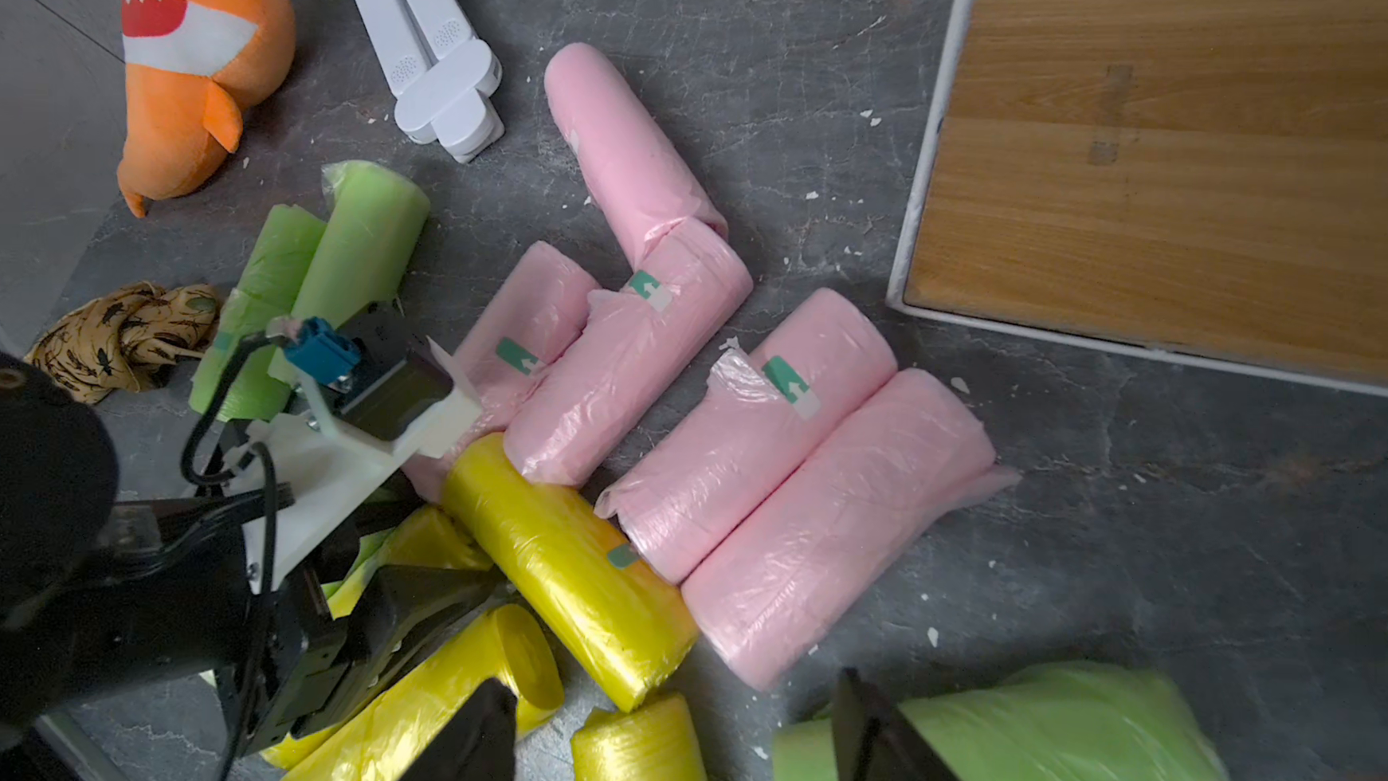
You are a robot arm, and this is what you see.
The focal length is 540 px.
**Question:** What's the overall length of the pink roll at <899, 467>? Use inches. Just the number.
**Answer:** 5.1

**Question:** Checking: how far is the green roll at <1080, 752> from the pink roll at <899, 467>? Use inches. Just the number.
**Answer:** 3.9

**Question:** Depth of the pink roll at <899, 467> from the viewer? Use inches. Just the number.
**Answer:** 8.0

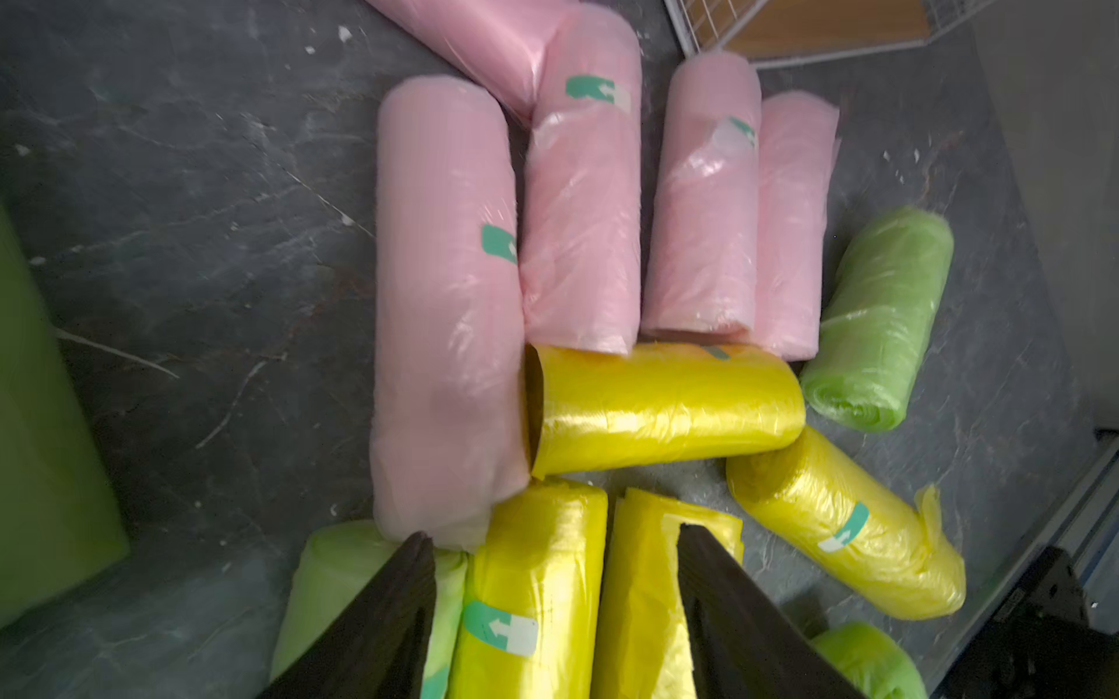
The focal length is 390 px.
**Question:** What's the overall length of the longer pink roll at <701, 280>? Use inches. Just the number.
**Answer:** 5.4

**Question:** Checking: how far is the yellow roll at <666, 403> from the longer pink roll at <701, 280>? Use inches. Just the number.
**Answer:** 2.2

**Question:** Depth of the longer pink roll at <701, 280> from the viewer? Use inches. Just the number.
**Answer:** 6.8

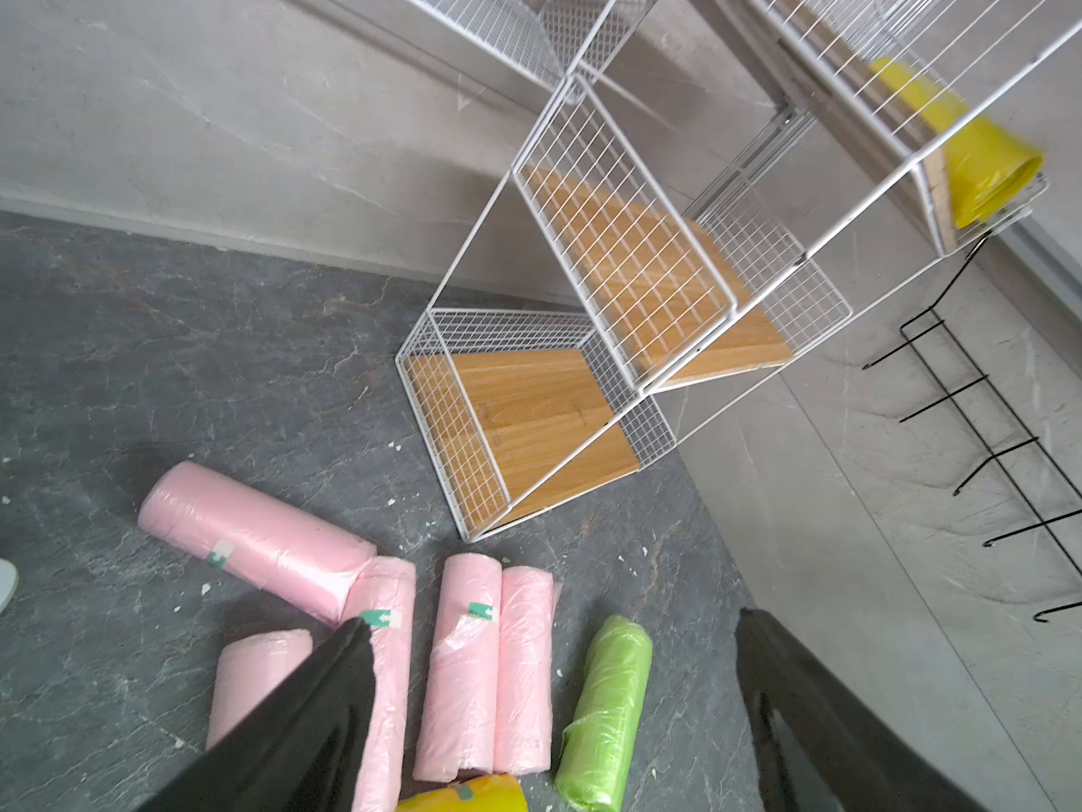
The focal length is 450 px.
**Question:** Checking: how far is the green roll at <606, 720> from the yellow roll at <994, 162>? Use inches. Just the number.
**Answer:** 18.0

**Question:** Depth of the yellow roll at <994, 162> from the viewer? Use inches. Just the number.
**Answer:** 11.3

